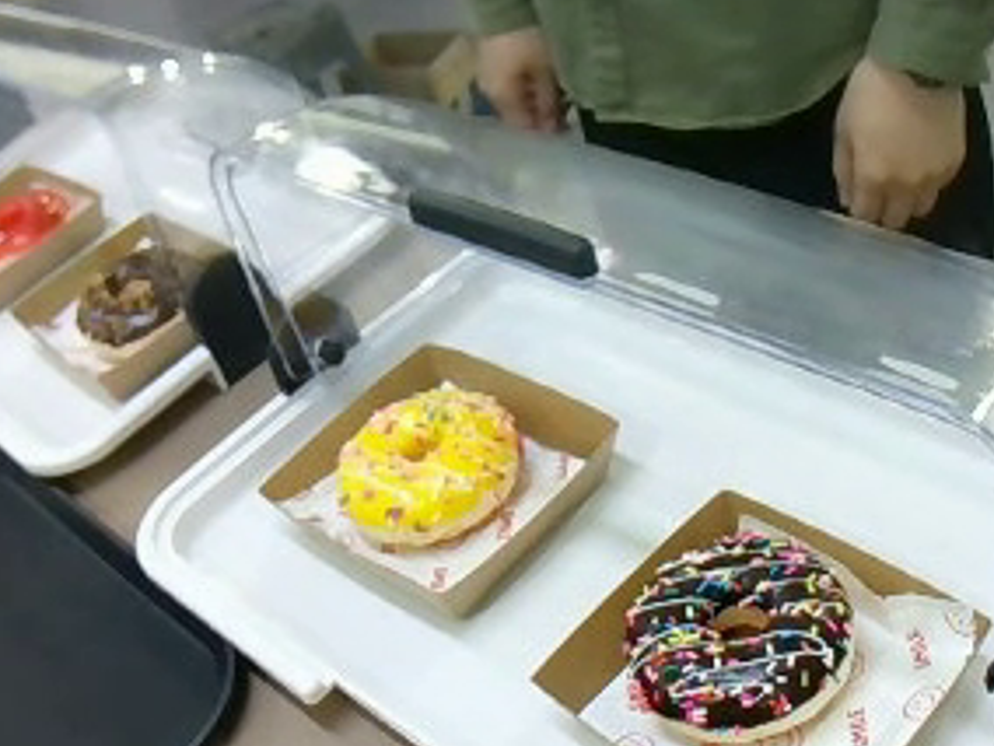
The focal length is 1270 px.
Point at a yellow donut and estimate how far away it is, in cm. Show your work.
Location: (428, 467)
Edges: (345, 510), (517, 424)
Apparent span = √((517 − 345)² + (510 − 424)²) = 192 px
True span ≈ 9.6 cm
Distance from the camera = focal length × true span / apparent span = 1270 × 9.6 / 192 = 63.5 cm
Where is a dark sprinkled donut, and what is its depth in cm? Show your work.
Location: (736, 635)
Edges: (631, 681), (844, 592)
Apparent span = √((844 − 631)² + (681 − 592)²) = 231 px
True span ≈ 9.3 cm
Distance from the camera = focal length × true span / apparent span = 1270 × 9.3 / 231 = 51.1 cm
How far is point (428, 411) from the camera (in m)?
0.643
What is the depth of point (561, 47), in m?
0.884
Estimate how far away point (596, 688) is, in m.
0.521
